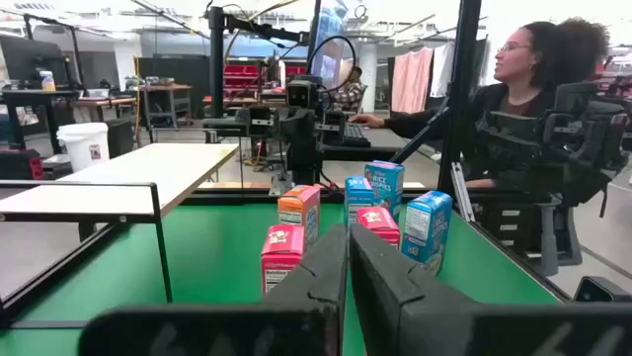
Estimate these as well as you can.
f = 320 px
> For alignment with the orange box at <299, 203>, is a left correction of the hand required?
yes
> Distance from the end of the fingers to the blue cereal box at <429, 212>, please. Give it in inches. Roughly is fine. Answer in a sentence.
It measures 14 inches.
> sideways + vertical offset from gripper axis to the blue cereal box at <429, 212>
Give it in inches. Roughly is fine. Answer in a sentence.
You'd move 5 inches to the right and 5 inches down.
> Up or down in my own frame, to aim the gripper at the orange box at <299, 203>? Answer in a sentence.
In the end effector's frame, the vertical direction toward the orange box at <299, 203> is down.
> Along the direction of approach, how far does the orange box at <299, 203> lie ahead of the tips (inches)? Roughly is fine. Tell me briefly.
Roughly 10 inches.
